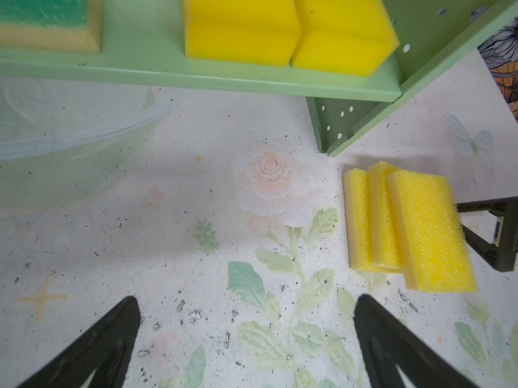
- Starting from the middle of the photo, should the arm slide right or left to touch the yellow sponge seen at [431, 241]?
- Right
- If this photo were rotated 180 degrees, which would then sit nearer the top edge, the resting sponge seen at [356, 178] or the yellow sponge seen at [431, 241]?
- The yellow sponge
